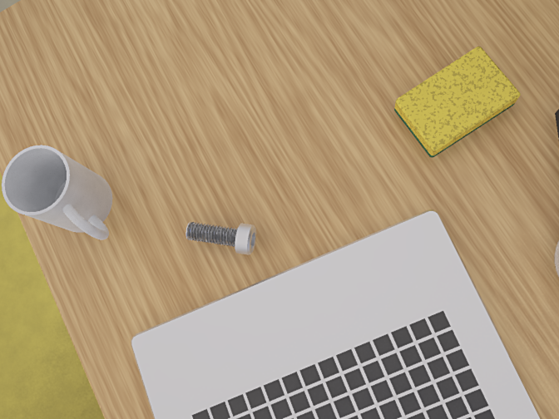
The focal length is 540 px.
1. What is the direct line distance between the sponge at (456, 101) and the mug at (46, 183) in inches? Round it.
17 inches
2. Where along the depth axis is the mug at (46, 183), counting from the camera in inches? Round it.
23 inches
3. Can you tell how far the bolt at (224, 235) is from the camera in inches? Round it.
22 inches
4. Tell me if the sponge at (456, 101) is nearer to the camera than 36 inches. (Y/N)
Y
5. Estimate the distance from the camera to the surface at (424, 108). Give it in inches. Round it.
21 inches
